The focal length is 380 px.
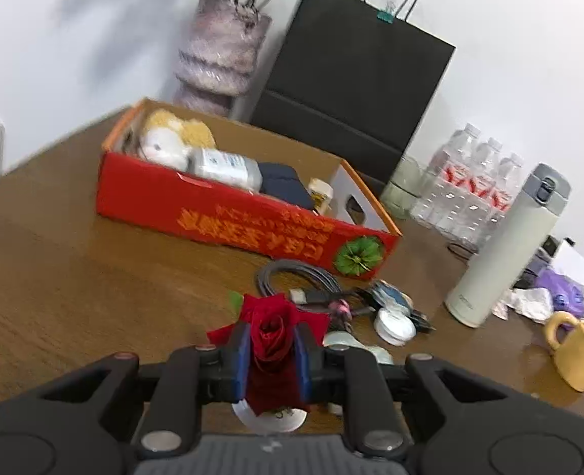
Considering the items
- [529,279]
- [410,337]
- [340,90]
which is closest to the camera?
[410,337]

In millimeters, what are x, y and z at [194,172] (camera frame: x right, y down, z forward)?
(-113, -76, 428)

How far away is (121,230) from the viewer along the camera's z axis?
13.32 inches

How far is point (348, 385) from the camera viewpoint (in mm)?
82

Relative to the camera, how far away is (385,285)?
410 millimetres

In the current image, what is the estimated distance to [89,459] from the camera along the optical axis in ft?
0.157

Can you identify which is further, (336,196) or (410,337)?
(336,196)

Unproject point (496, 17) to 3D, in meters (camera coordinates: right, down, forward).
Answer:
(0.399, -0.419, 0.559)

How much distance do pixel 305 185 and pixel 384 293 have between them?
27.1 centimetres

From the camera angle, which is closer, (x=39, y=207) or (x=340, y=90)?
(x=39, y=207)

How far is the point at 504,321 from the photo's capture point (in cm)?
52.3

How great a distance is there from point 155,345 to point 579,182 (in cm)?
92.8

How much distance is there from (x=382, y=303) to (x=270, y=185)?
213 mm

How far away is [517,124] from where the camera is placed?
0.657m

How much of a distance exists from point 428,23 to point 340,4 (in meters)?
0.198

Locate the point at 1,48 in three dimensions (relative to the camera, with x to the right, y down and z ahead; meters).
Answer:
(-0.660, -0.437, 0.593)

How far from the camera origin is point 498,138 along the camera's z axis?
0.677 m

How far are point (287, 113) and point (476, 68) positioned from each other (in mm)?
388

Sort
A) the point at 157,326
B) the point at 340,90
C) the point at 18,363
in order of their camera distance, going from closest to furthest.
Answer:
the point at 18,363
the point at 157,326
the point at 340,90

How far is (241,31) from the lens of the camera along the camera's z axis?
502 mm

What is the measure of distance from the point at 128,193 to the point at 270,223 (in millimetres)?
140

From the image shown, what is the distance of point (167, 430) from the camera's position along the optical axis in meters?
0.061
